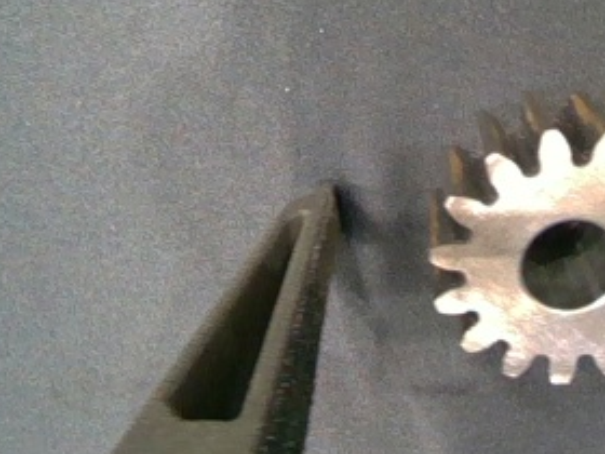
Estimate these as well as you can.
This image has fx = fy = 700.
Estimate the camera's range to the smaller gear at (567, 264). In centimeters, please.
I'd say 11.1 cm.
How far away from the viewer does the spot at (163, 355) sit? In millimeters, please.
About 148 mm from the camera.
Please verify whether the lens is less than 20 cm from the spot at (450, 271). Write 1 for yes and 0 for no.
1
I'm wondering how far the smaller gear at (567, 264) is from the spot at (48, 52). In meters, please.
Just about 0.093 m.
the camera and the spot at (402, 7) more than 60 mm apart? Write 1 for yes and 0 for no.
1
